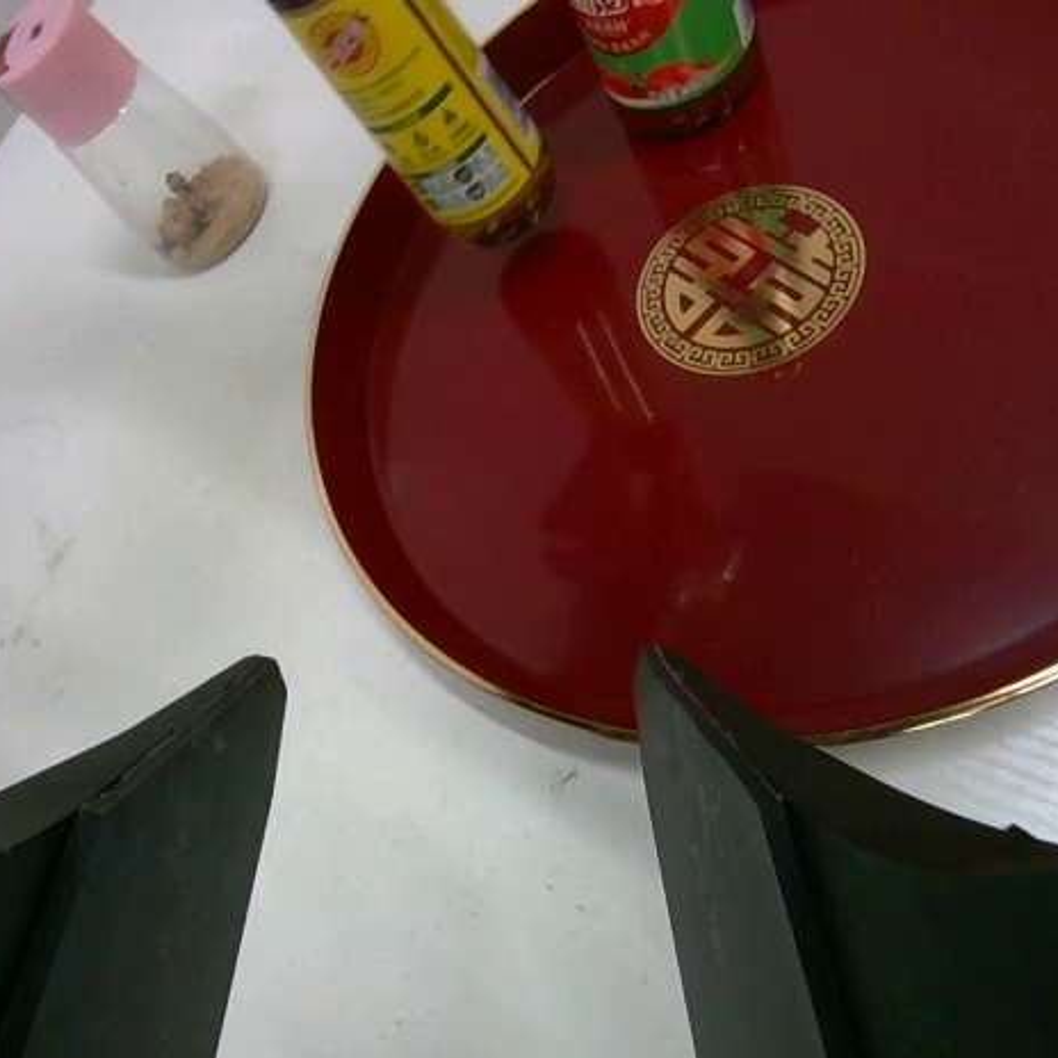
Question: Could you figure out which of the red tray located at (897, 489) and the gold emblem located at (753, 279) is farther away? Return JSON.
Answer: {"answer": "gold emblem"}

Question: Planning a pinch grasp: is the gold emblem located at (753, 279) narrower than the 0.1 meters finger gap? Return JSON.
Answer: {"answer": true}

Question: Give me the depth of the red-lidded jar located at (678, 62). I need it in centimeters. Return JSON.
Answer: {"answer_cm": 28}

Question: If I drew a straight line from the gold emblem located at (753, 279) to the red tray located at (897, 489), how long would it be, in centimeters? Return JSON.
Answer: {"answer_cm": 8}

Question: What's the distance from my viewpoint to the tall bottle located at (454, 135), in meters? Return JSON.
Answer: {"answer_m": 0.27}

